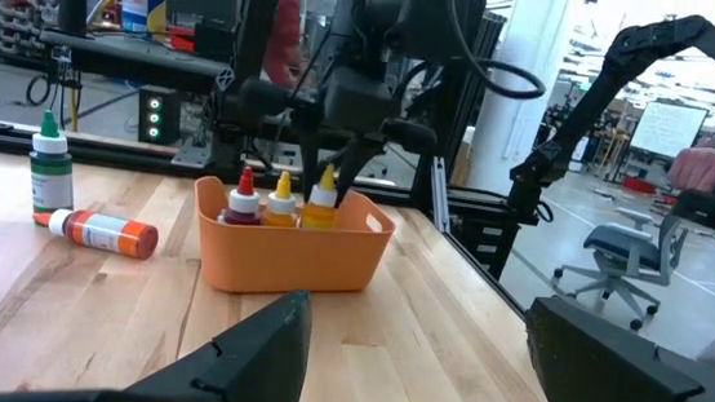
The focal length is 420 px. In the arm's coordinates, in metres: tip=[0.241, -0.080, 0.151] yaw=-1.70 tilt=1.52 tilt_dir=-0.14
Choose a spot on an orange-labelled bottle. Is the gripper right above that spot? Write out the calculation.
Orange-labelled bottle: pixel (121, 237)
Spot straight below the gripper: below the picture
Error right in the picture ≈ -0.249 m
Error up in the picture ≈ 0.298 m
Picture right, in the arm's axes = (cos(yaw), sin(yaw)) = (cos(-1.70), sin(-1.70)) = (-0.129, -0.992)
Picture up, in the arm's axes = (-sin(yaw), cos(yaw)) = (0.992, -0.129)
Move = error right × picture right + error up × picture up = -0.249 × (-0.129, -0.992) + 0.298 × (0.992, -0.129) = (0.328, 0.209) m
New position = tip + move = (0.241, -0.080) + (0.328, 0.209) = (0.569, 0.129) m
Length of the move = √(0.328² + 0.209²) = 0.389 m
Lined up (within 0.02 m)? 0.389 ≥ 0.02, so no
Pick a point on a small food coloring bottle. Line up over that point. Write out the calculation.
Small food coloring bottle: pixel (280, 213)
Spot straight below the gripper: below the picture
Error right in the picture ≈ -0.098 m
Error up in the picture ≈ 0.324 m
Picture right, in the arm's axes = (cos(yaw), sin(yaw)) = (cos(-1.70), sin(-1.70)) = (-0.129, -0.992)
Picture up, in the arm's axes = (-sin(yaw), cos(yaw)) = (0.992, -0.129)
Move = error right × picture right + error up × picture up = -0.098 × (-0.129, -0.992) + 0.324 × (0.992, -0.129) = (0.334, 0.055) m
New position = tip + move = (0.241, -0.080) + (0.334, 0.055) = (0.575, -0.025) m
Length of the move = √(0.334² + 0.055²) = 0.338 m
Lined up before moving (within 0.02 m)? 0.338 ≥ 0.02, so no
